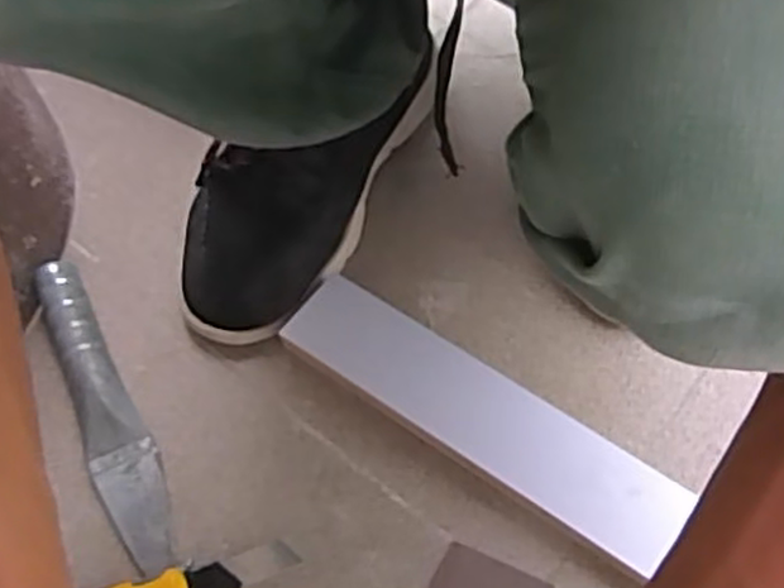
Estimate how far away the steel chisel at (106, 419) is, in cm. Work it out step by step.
Opposite edges: (44, 264), (167, 570)
Real size ≈ 18.4 cm
Apparent size = √((167 − 44)² + (570 − 264)²) = 330 px
Focal length ≈ 870 px
Depth = focal length × real size ÷ apparent size = 870 × 18.4 ÷ 330 = 48.5 cm
